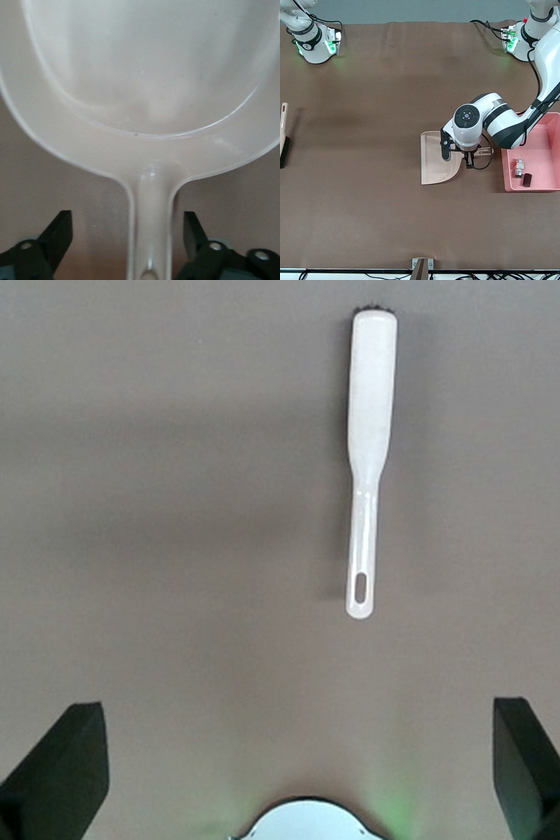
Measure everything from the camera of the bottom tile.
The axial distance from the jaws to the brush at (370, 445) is 44.6 cm.
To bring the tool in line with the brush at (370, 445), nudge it right.
